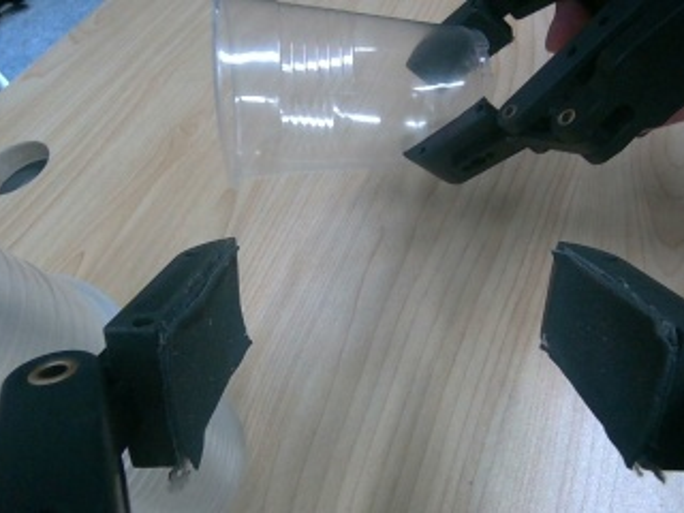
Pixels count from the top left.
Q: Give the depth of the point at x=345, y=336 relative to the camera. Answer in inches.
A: 8.2 in
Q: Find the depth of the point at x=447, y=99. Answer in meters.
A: 0.168 m
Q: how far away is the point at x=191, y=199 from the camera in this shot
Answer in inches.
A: 10.8 in
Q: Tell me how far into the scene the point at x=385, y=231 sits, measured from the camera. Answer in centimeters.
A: 23.7 cm
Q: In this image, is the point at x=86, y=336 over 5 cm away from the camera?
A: Yes
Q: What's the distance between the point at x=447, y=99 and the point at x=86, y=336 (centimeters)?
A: 13.7 cm
